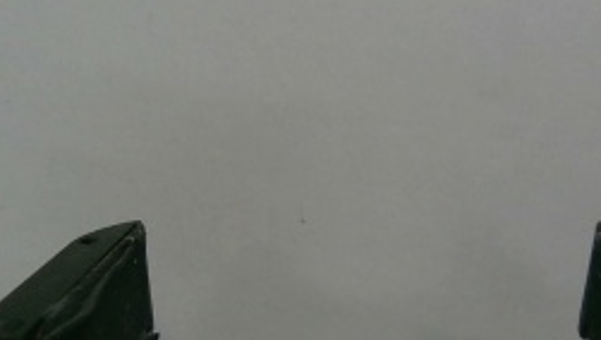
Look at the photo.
Operator: Estimate the distance from the camera to the spot at column 175, row 334. (in mm) No need to be exact. Return JSON.
Robot: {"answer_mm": 114}
Operator: How much distance lies between the spot at column 278, row 87 and the spot at column 298, row 331, point to point? (in mm) No need to be exact. Return JSON.
Robot: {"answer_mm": 75}
Operator: Looking at this photo, what's the depth of the spot at column 487, row 17? (in mm) No need to be exact. Return JSON.
Robot: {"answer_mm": 189}
